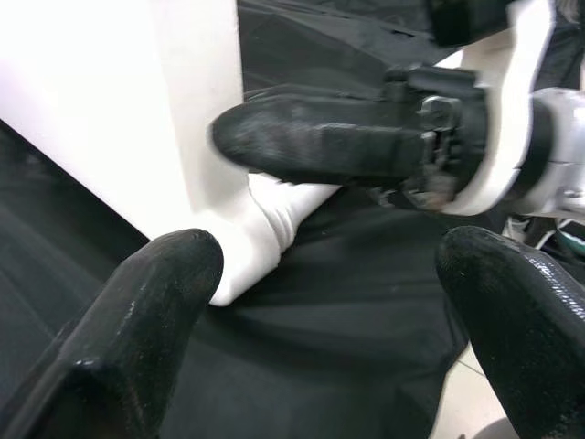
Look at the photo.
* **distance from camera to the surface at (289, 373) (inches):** 7
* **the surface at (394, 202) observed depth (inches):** 5
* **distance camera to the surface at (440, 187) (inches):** 5
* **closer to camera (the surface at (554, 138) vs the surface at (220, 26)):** surface at (220, 26)
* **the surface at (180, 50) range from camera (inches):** 5
